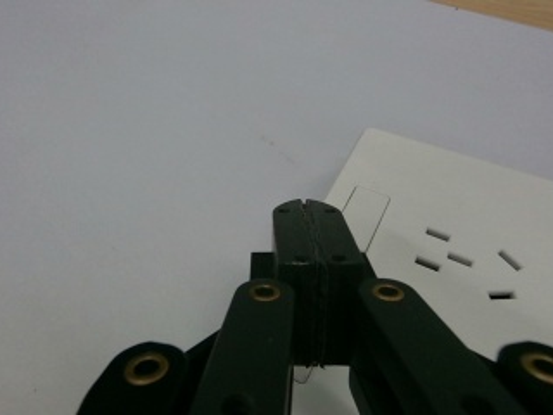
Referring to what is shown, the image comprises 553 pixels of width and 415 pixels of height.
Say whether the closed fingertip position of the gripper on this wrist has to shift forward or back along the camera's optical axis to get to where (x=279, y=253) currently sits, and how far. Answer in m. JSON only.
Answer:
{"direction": "back", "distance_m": 0.033}

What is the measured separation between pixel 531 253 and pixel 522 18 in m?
0.246

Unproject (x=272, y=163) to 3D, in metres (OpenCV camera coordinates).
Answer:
(-0.002, -0.022, 0.188)

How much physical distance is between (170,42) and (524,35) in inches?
9.16

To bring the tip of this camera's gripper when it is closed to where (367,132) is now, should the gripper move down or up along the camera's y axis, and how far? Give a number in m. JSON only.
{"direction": "up", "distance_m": 0.039}

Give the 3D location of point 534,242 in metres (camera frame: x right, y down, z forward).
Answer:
(0.087, 0.012, 0.127)

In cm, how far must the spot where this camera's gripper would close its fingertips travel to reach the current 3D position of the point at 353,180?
4.5

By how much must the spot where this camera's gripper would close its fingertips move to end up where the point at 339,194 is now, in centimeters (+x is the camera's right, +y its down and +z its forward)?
(1.7, -1.1, 3.2)

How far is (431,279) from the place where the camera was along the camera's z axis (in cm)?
12.1

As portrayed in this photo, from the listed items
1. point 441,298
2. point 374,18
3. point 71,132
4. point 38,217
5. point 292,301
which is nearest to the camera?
point 292,301

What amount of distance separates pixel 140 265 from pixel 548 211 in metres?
0.158

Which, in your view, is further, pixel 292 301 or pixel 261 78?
pixel 261 78

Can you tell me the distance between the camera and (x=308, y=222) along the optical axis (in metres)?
0.093

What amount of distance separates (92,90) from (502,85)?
0.803ft

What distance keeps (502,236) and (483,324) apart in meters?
0.034

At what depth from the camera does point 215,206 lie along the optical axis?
0.574 ft

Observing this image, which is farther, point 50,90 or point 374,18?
point 374,18

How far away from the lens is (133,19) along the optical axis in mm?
287

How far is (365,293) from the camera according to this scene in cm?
6.9

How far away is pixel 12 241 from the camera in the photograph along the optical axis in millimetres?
171

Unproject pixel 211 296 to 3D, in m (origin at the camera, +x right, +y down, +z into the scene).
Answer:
(-0.026, 0.035, 0.149)

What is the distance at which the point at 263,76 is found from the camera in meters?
0.231

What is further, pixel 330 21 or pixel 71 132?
pixel 330 21

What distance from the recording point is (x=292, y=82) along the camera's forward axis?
0.742ft

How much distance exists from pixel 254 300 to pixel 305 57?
0.206 m

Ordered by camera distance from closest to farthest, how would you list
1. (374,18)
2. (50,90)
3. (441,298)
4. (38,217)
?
(441,298) → (38,217) → (50,90) → (374,18)

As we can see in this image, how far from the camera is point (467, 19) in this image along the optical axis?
0.827ft
